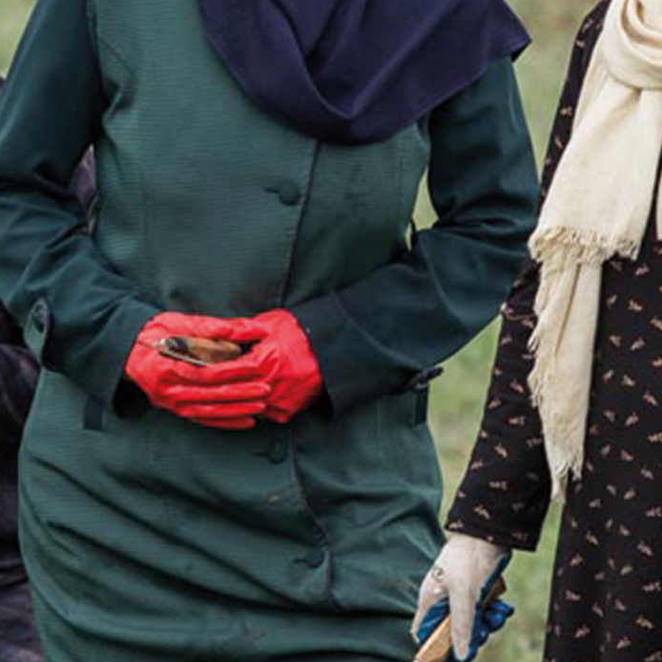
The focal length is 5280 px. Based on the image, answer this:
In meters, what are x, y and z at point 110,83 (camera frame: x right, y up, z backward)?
(-0.28, 0.32, -6.77)

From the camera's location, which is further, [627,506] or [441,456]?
[441,456]

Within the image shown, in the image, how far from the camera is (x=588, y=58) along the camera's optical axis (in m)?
7.07

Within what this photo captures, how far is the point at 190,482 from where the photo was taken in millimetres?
6738

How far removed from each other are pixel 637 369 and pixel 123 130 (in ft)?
2.46

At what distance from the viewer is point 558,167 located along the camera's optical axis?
7.01 metres

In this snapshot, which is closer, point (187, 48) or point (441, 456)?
point (187, 48)

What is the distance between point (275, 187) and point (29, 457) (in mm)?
614

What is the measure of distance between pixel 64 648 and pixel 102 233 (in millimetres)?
551

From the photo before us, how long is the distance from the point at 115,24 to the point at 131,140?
0.15 meters

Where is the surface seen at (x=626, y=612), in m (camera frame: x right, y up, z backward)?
(0.39, -0.37, -6.96)

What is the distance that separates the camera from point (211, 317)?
21.9 feet

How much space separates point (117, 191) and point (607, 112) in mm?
649

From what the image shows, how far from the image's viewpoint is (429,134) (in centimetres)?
685

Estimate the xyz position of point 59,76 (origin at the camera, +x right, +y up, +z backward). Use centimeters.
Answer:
(-35, 32, -672)

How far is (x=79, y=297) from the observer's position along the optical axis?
6.64m

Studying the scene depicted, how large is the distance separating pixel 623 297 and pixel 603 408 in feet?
0.53

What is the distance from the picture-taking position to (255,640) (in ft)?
22.0

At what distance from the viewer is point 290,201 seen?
662cm

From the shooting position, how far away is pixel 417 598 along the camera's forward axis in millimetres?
6955
